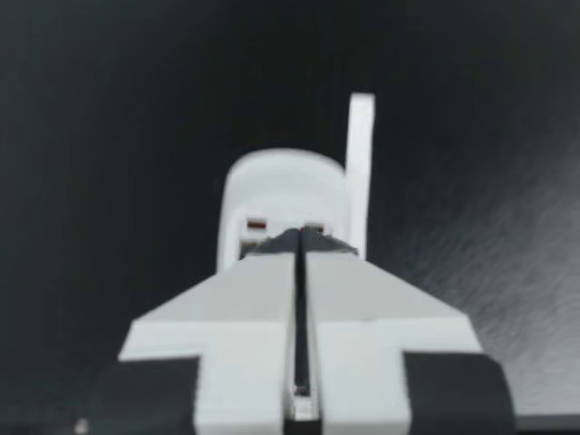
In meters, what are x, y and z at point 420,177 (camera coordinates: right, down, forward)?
(0.045, -0.015, 0.229)

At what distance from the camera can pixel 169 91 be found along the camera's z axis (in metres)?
0.234

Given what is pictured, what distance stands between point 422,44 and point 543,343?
0.420 ft

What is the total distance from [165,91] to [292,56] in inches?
2.11

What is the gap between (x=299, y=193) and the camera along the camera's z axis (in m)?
0.207

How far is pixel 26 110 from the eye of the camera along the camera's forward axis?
23.1 centimetres

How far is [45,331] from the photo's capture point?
0.213m

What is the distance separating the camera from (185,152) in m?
0.229

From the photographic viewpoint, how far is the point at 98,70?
9.26 inches

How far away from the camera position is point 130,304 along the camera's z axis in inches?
8.48

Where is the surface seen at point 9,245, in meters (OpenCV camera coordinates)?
(-0.113, 0.012, 0.219)

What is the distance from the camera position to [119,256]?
0.219 meters

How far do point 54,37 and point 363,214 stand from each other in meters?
0.146

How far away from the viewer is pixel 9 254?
21.9 cm

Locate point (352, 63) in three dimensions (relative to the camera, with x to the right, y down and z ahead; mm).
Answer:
(19, -62, 238)

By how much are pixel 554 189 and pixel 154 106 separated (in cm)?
16.3

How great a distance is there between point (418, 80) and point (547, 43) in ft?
0.190

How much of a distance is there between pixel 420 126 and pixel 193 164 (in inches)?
3.63
